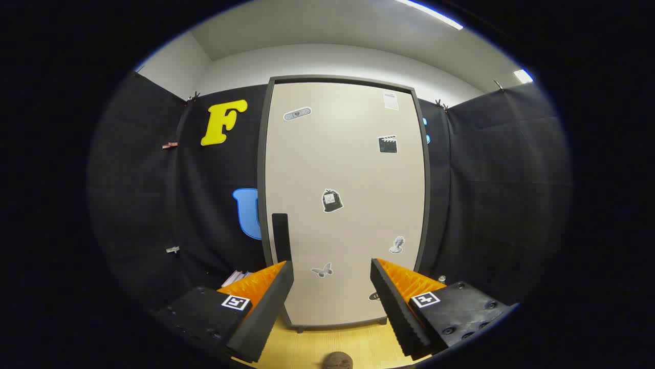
### How far does the camera sit from the black vertical handle? Use cm. A rough figure will do. Write numbers in words.
thirty-two centimetres

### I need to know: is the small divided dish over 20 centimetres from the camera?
no small divided dish visible

### Point to a tall beige shoe cabinet.
column 343, row 205

### What's the camera depth reading for pixel column 288, row 128? Use cm. A rough figure will do. Write numbers in words.
thirty-one centimetres

